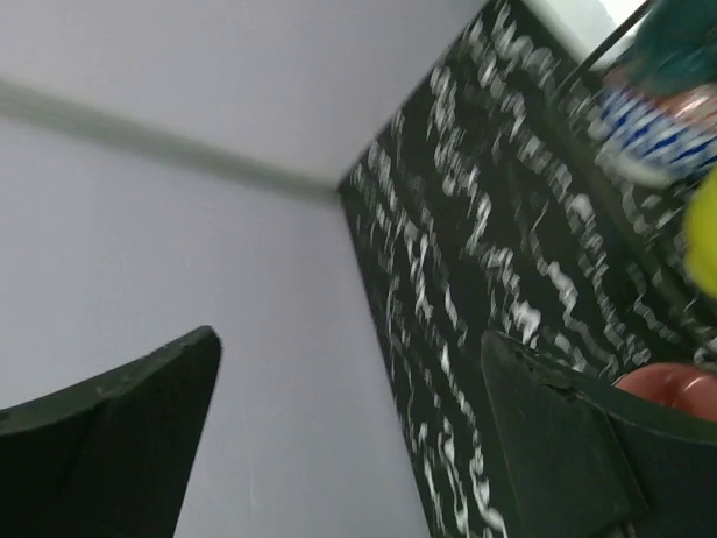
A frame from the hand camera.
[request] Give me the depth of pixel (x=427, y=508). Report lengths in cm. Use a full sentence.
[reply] From where the picture was taken, pixel (x=427, y=508) is about 55.6 centimetres away.
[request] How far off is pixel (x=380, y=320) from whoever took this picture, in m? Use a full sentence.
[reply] The distance from the camera to pixel (x=380, y=320) is 0.680 metres.
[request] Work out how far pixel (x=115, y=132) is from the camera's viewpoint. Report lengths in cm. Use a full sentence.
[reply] Seen from the camera, pixel (x=115, y=132) lies at a depth of 61.7 centimetres.
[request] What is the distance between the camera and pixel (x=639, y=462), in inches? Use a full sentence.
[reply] In this image, the depth of pixel (x=639, y=462) is roughly 2.6 inches.
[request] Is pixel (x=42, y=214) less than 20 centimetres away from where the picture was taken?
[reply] No
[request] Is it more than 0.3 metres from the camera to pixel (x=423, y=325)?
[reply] Yes
